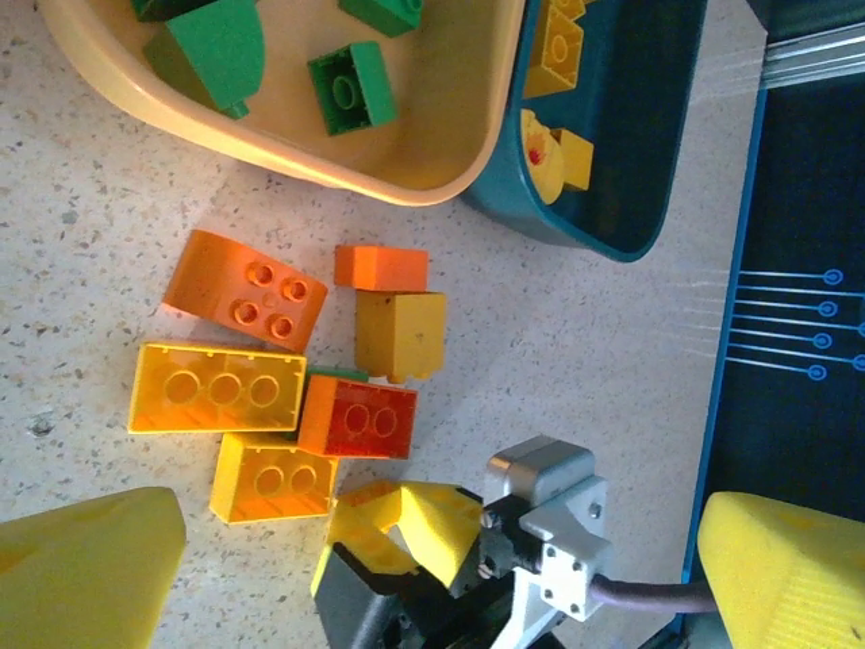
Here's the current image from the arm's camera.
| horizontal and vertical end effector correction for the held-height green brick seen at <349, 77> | Left 1.5 inches / up 2.6 inches. |
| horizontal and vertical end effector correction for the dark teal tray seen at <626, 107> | Right 4.9 inches / up 1.7 inches. |
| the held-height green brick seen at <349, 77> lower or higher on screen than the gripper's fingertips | Higher. |
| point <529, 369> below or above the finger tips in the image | Above. |
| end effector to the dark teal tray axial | 12.6 inches. |
